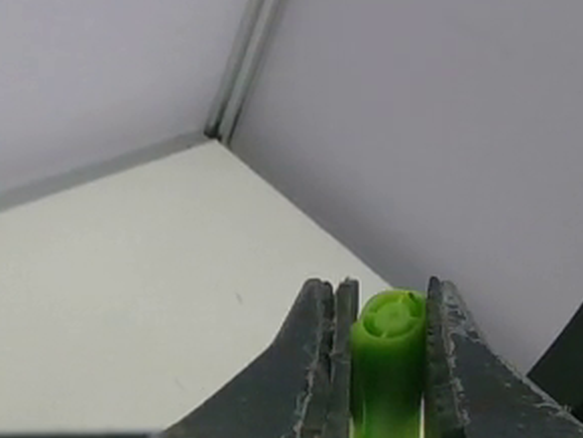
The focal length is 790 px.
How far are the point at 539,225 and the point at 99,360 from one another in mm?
435

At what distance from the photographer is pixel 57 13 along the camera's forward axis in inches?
28.01

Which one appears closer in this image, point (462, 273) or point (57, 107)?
point (57, 107)

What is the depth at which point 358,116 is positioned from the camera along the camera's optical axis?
2.926 feet

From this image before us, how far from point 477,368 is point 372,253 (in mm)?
840

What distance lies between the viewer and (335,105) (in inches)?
35.81

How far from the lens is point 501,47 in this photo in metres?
0.752

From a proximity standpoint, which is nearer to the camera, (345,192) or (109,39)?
(109,39)

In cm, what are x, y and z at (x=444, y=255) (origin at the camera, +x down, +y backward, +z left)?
(4.0, -86.9, -17.1)

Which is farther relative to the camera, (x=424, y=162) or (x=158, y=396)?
(x=424, y=162)

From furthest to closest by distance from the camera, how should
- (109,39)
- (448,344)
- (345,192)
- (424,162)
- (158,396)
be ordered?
(345,192) > (424,162) > (109,39) > (158,396) > (448,344)

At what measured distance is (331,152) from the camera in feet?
3.056

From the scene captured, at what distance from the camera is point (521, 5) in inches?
28.48

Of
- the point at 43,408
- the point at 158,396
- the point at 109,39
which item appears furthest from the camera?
the point at 109,39

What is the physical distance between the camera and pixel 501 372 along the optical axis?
0.317 ft

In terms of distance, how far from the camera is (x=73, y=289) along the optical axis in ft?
2.399

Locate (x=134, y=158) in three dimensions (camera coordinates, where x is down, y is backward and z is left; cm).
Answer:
(-6.8, -91.1, 17.3)

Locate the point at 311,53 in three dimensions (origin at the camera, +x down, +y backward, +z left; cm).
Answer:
(-19.0, -90.9, -2.5)

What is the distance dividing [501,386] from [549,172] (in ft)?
2.317

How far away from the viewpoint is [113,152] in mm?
901

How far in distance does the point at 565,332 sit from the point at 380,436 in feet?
0.213

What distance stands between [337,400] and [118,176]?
79.2 centimetres

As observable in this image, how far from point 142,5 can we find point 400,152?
30.7cm
